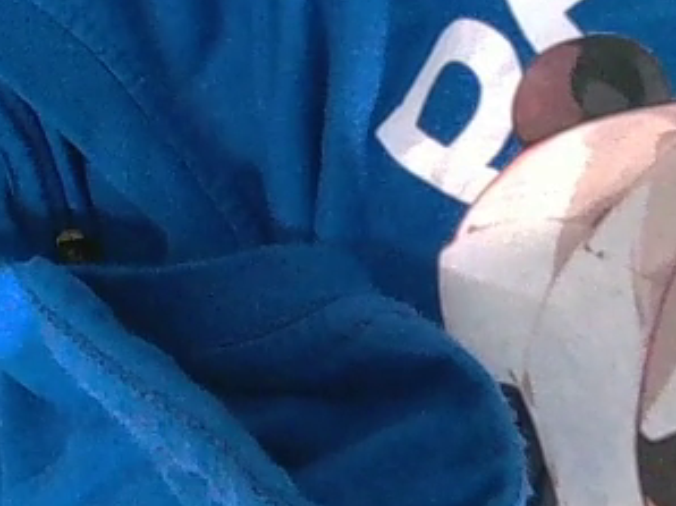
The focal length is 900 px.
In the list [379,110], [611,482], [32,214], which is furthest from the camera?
[32,214]

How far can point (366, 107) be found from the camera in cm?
16.0

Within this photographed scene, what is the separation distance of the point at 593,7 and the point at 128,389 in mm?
94

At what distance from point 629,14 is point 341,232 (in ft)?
0.198

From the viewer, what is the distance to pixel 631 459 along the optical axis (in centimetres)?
13.7

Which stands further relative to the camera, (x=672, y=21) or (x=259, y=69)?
(x=259, y=69)

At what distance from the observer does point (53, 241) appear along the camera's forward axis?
0.193m

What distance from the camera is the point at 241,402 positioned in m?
0.158

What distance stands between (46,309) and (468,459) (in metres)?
0.069

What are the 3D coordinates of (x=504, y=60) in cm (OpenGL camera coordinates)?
(2.8, 3.2, -14.8)

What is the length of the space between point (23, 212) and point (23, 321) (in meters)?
0.045

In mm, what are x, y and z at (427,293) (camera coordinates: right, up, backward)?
(16, -7, -157)

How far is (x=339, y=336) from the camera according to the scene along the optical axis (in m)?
0.149

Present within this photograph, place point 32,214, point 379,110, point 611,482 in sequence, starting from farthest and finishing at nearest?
point 32,214
point 379,110
point 611,482

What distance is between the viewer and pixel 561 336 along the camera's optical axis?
14.5 centimetres

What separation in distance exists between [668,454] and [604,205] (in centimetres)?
4.0

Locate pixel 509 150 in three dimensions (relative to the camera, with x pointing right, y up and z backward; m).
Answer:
(0.028, 0.017, -0.148)

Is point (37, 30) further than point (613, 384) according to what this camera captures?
Yes

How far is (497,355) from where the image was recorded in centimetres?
15.1

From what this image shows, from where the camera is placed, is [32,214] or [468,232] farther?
[32,214]

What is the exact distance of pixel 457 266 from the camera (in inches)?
6.05

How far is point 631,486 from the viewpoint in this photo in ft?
0.449
